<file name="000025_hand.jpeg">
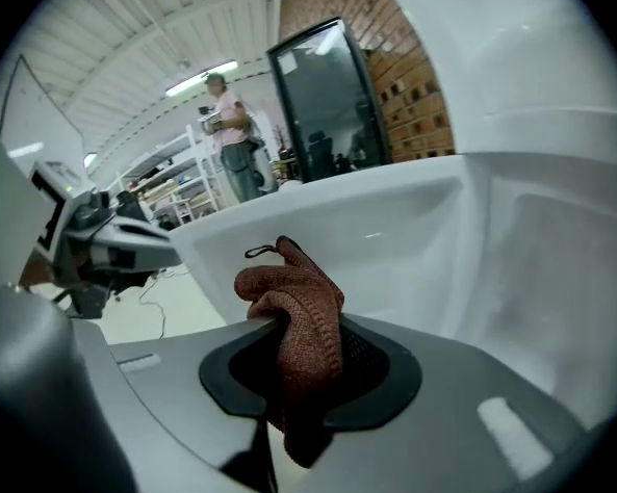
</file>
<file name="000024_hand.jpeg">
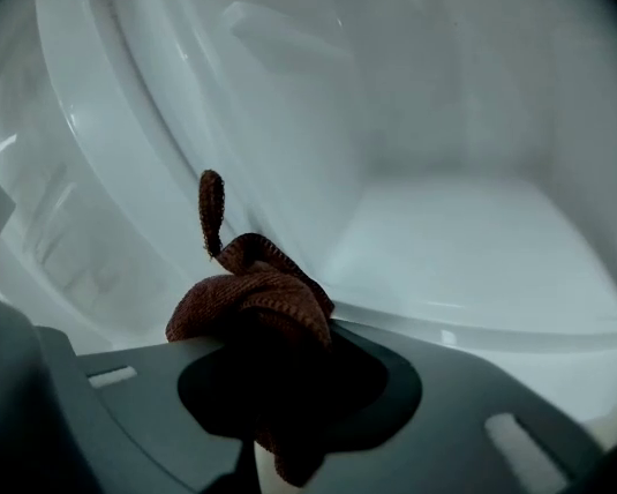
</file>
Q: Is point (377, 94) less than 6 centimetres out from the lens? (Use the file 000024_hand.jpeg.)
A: No
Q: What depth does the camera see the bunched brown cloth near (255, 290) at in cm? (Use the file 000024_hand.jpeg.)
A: The bunched brown cloth near (255, 290) sits about 9.5 centimetres away.
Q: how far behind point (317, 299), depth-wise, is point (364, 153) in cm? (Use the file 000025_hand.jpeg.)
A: Point (364, 153) is 41.2 centimetres farther back.
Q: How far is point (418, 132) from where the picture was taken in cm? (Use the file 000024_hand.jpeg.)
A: The depth is 13.1 centimetres.
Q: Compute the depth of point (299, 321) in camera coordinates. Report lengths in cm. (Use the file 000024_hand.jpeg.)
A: Estimated at 8.6 centimetres.
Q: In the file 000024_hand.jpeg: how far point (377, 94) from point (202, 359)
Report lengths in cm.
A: approx 22.2 centimetres
